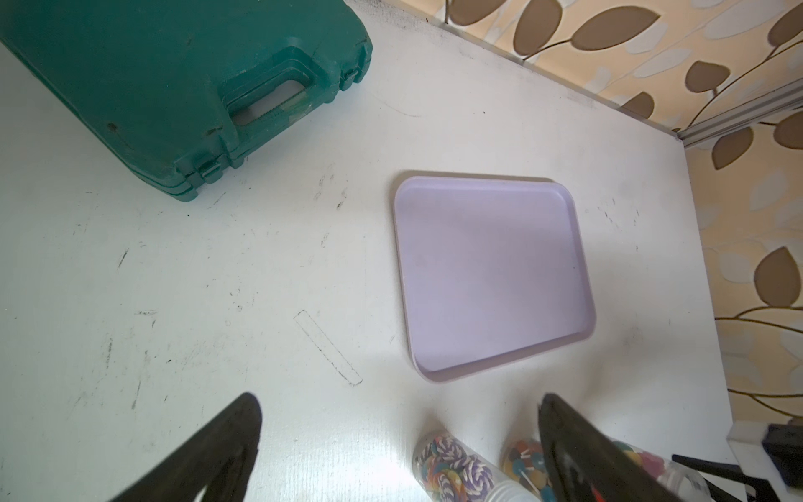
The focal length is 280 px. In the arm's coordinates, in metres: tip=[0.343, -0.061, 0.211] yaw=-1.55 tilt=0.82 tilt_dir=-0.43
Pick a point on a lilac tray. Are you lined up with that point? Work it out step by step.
Lilac tray: pixel (492, 260)
Going straight down, the gripper lands at: (314, 354)
Error right in the image: about 0.215 m
Error up in the image: about 0.103 m
Image right, in the arm's axes = (cos(yaw), sin(yaw)) = (cos(-1.55), sin(-1.55)) = (0.021, -1.000)
Image up, in the arm's axes = (-sin(yaw), cos(yaw)) = (1.000, 0.021)
Move = error right * image right + error up * image up = 0.215 * (0.021, -1.000) + 0.103 * (1.000, 0.021) = (0.108, -0.213) m
Target = tip + move = (0.343, -0.061) + (0.108, -0.213) = (0.451, -0.274) m
Length of the move = sqrt(0.108^2 + (-0.213)^2) = 0.239 m
Lined up (within 0.02 m)? 0.239 >= 0.02, so no
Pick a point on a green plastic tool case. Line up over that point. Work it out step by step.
Green plastic tool case: pixel (154, 68)
Going straight down, the gripper lands at: (314, 354)
Error right in the image: about -0.137 m
Error up in the image: about 0.197 m
Image right, in the arm's axes = (cos(yaw), sin(yaw)) = (cos(-1.55), sin(-1.55)) = (0.021, -1.000)
Image up, in the arm's axes = (-sin(yaw), cos(yaw)) = (1.000, 0.021)
Move = error right * image right + error up * image up = -0.137 * (0.021, -1.000) + 0.197 * (1.000, 0.021) = (0.194, 0.141) m
Target = tip + move = (0.343, -0.061) + (0.194, 0.141) = (0.537, 0.080) m
Length of the move = sqrt(0.194^2 + 0.141^2) = 0.240 m
Lined up already (within 0.02 m)? 0.240 >= 0.02, so no
